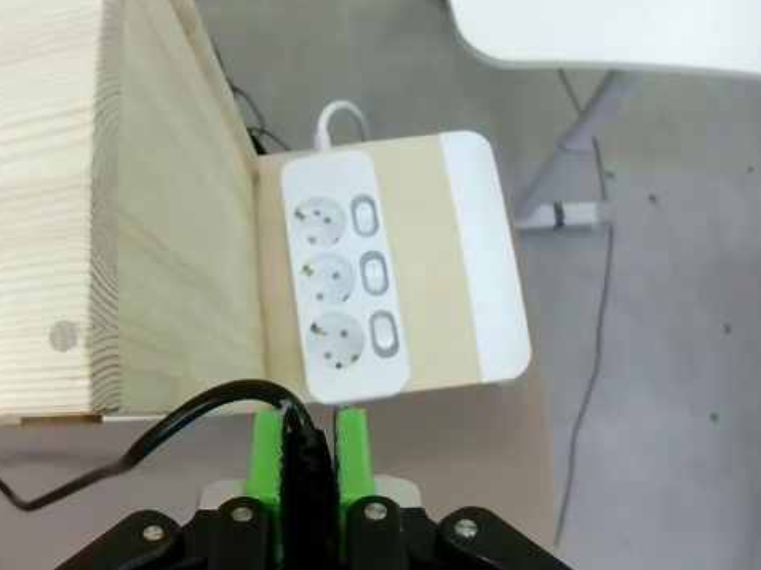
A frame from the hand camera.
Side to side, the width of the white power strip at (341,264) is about 6.7 centimetres.
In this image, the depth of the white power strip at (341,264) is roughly 39.5 centimetres.
